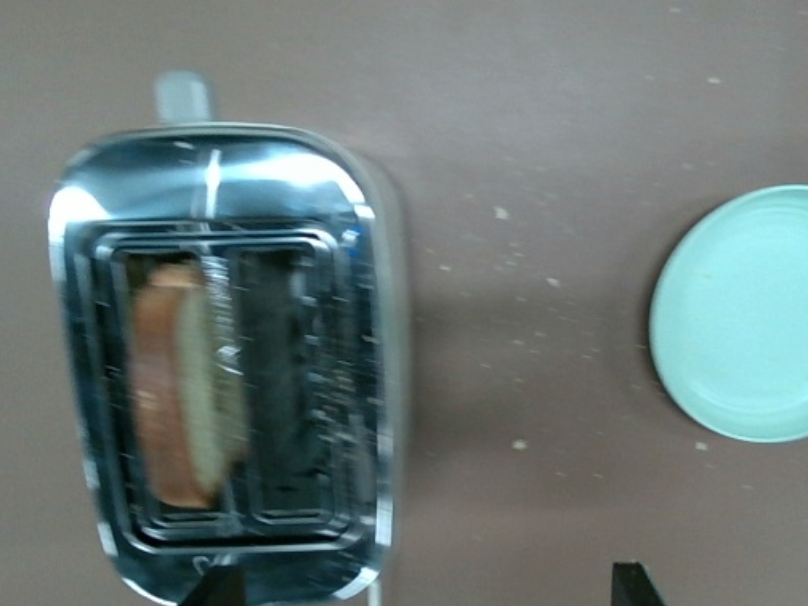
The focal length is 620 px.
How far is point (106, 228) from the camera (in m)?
0.277
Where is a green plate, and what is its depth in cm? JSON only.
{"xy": [783, 302], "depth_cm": 48.3}
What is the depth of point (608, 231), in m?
0.470
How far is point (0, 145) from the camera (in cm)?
43.9
